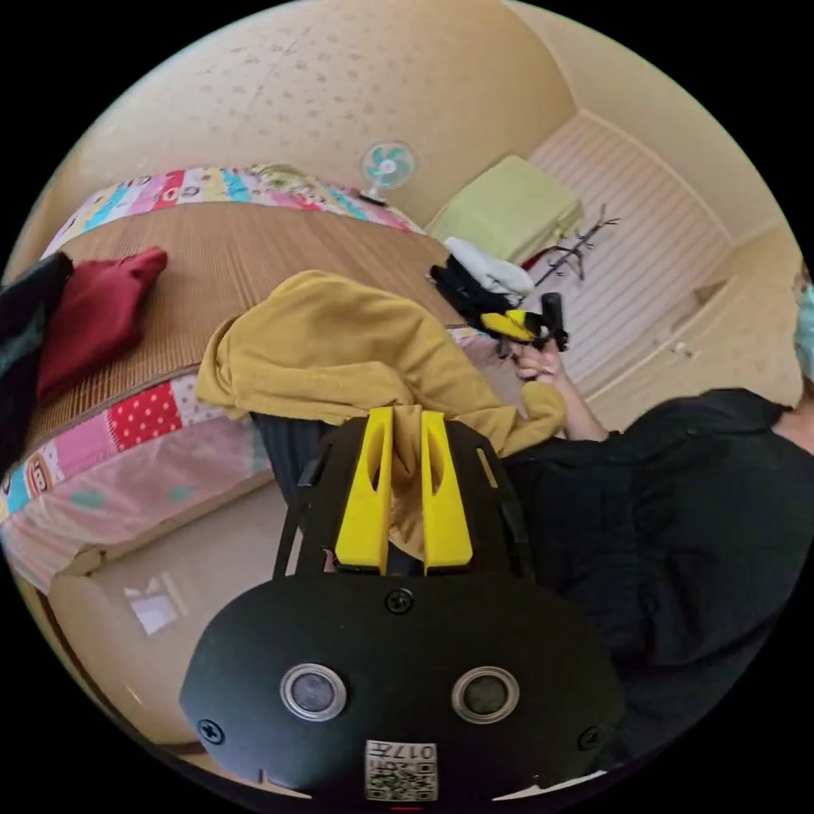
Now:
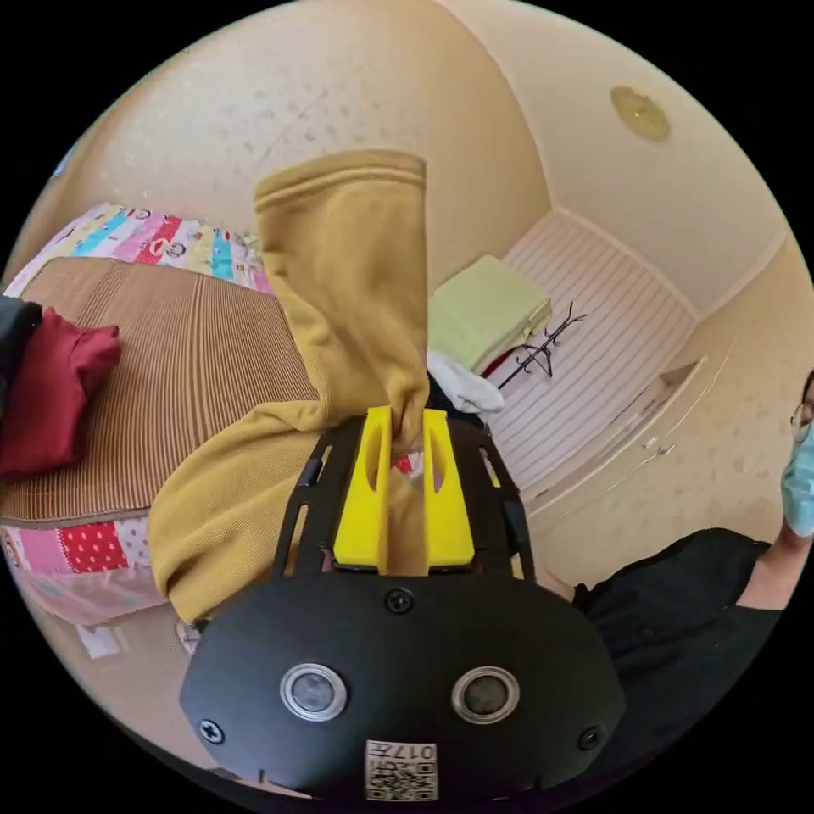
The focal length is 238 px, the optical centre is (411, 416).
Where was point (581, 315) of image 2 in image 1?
[614, 218]
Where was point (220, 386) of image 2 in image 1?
[264, 272]
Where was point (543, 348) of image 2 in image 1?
[575, 250]
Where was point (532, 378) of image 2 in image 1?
[564, 281]
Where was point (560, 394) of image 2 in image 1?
[593, 299]
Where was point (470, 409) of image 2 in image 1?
[498, 290]
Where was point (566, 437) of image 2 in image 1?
[600, 343]
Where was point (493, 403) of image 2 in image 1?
[522, 284]
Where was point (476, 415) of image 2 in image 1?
[504, 296]
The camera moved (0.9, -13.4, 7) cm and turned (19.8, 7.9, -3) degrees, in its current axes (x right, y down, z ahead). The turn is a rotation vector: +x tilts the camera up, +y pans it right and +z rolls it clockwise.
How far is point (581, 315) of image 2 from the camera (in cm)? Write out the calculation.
Same point in image 1: (614, 218)
Lens distortion: too large to triangulate
Estimated depth ≈ 201.6 cm
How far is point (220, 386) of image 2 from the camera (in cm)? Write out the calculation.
Same point in image 1: (264, 272)
Lens distortion: too large to triangulate
Estimated depth ≈ 40.8 cm
